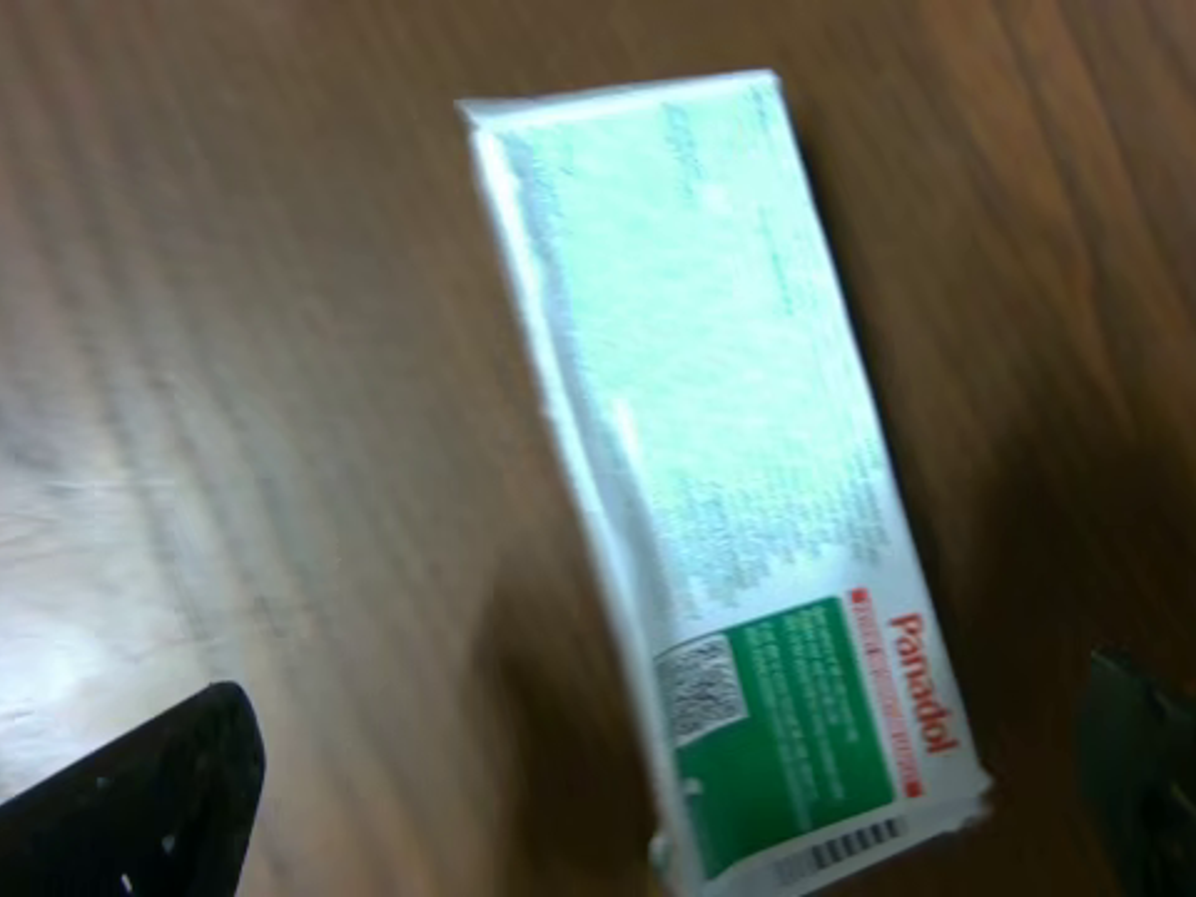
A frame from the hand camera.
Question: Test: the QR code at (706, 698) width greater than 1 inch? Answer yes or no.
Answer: No.

